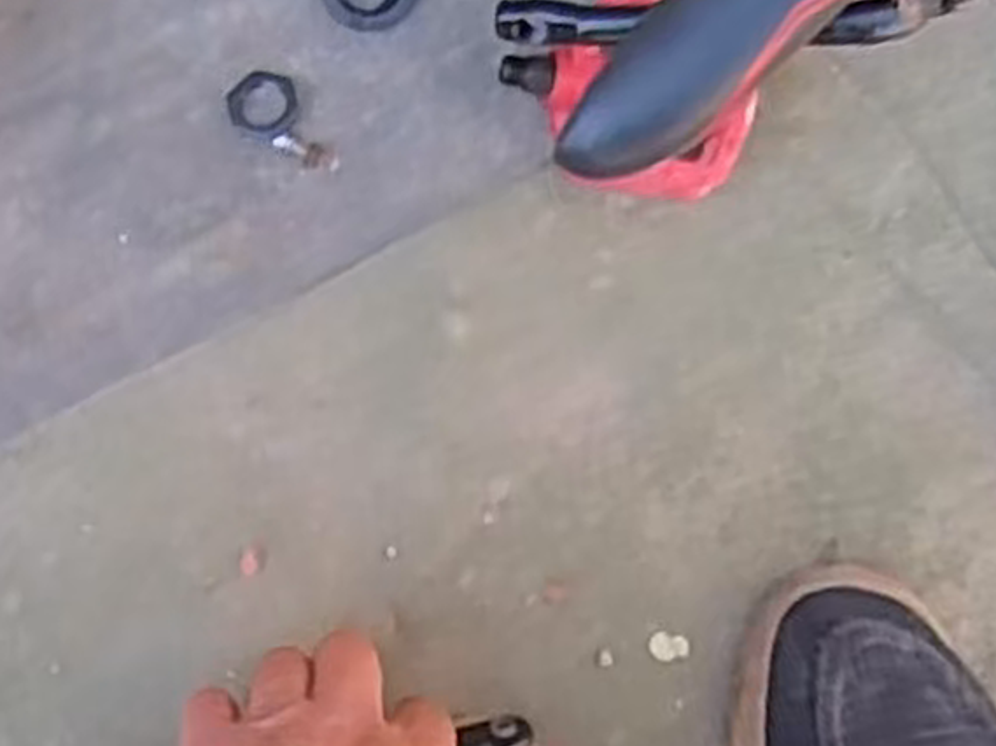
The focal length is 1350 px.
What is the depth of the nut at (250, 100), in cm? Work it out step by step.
Opposite edges: (224, 104), (300, 104)
Actual size ~ 2.9 cm
Size in pixels = 300 - 224 = 76 px
Distance from the camera = focal length * actual size / size in pixels = 1350 * 2.9 / 76 = 51.5 cm
